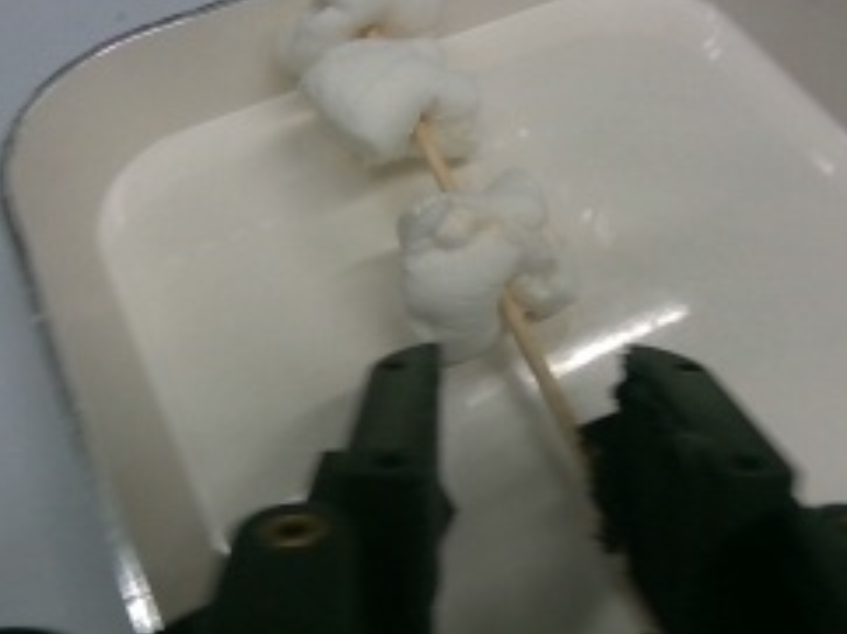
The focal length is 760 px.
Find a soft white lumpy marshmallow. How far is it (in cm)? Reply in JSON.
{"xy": [383, 85], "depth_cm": 12.1}
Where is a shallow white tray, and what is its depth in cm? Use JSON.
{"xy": [834, 236], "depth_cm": 13.6}
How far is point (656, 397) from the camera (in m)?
0.08
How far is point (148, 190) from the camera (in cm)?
13.9
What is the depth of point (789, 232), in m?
0.14
